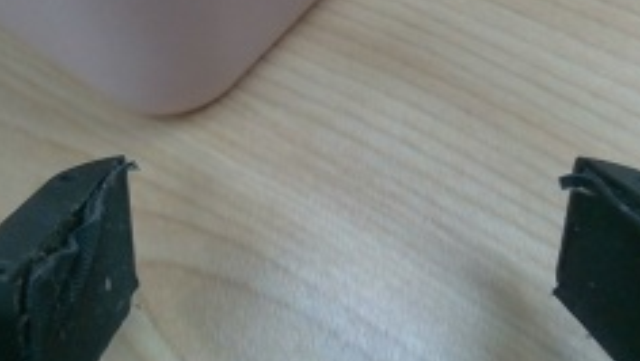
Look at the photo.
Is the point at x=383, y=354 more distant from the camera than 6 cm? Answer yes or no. yes
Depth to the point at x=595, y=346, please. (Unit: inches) About 4.5 in from the camera.
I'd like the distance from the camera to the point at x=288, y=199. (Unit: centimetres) The depth is 12.6 cm.
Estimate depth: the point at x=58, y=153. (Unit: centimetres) Close to 13.1 cm.
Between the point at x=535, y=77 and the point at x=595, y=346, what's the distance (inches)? I'd say 2.5 in.
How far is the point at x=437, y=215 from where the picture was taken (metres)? Around 0.125 m.
